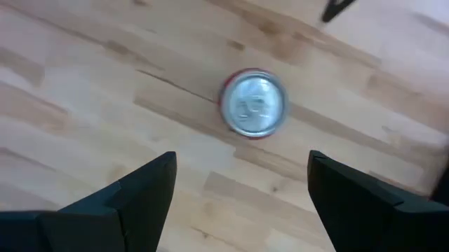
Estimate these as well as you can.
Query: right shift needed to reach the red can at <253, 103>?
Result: yes
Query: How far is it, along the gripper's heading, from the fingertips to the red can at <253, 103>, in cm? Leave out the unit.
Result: 8.9
